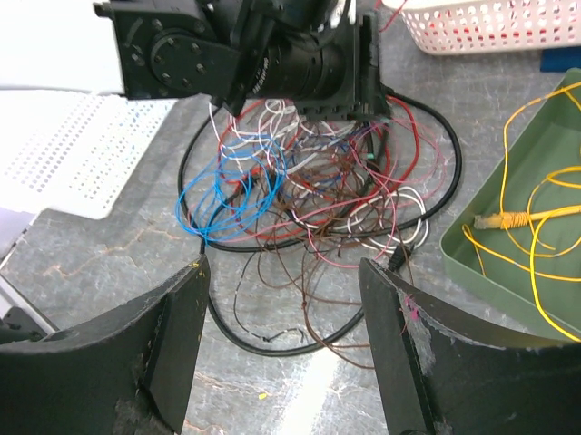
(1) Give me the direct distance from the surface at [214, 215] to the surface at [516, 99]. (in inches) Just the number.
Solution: 14.8
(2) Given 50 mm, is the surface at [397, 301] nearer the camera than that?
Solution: Nope.
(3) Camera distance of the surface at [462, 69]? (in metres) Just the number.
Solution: 0.425
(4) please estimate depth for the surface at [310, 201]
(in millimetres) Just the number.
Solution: 414
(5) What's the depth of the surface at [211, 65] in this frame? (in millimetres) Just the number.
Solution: 231
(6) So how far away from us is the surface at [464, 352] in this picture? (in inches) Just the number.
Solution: 2.4
